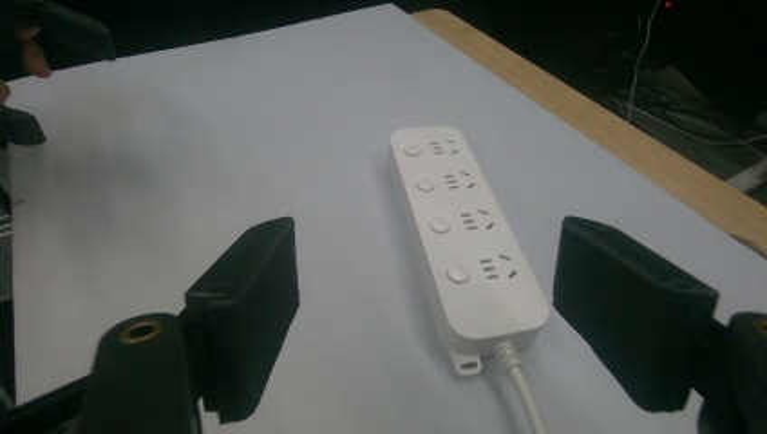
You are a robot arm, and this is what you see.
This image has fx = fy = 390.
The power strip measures 71 mm across.
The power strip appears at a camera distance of 244 mm.
